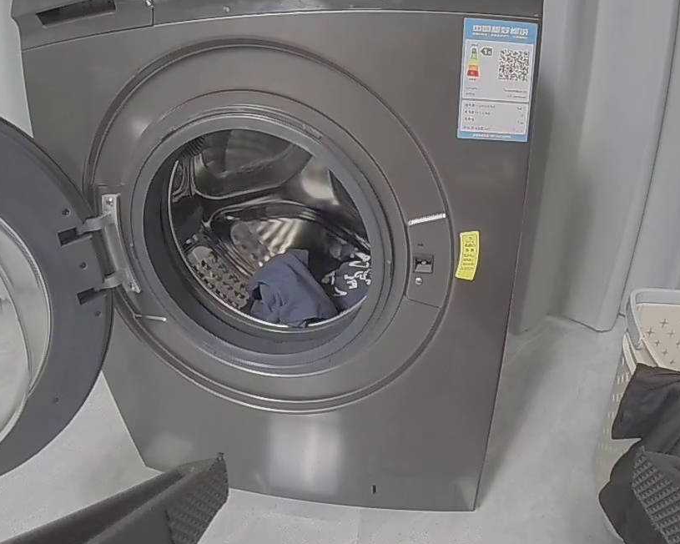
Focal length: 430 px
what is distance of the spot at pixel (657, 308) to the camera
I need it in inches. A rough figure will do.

~23 inches

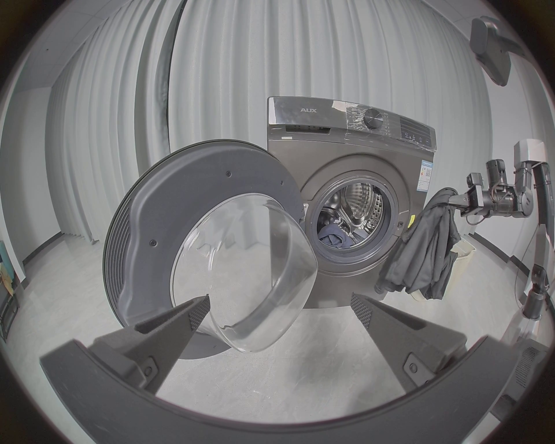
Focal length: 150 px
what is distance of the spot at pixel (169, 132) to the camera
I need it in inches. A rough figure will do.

~30 inches

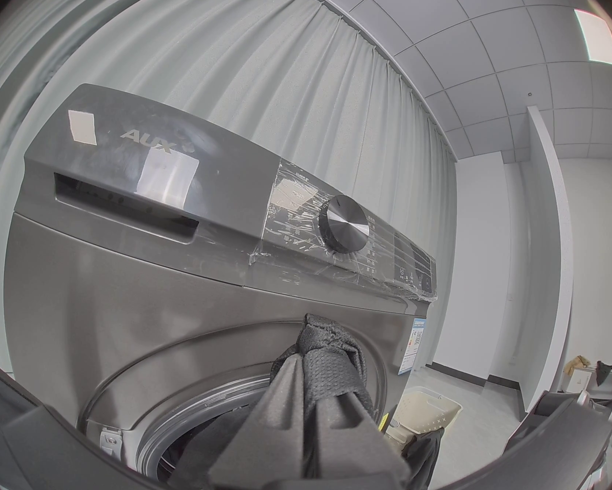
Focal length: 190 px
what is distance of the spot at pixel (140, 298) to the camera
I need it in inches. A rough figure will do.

~4 inches

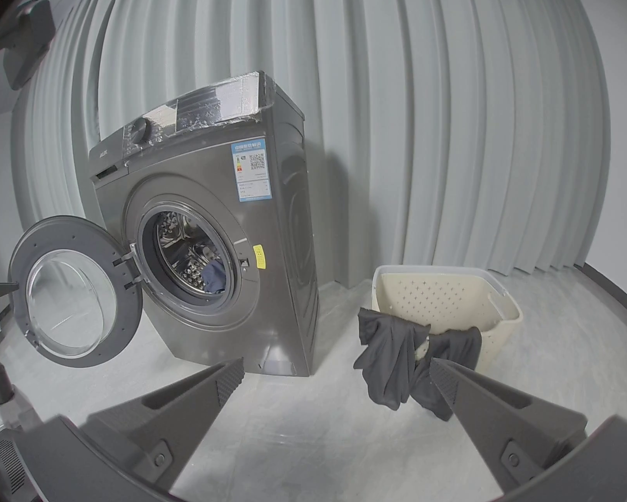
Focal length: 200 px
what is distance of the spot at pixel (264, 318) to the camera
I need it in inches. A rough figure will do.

~20 inches

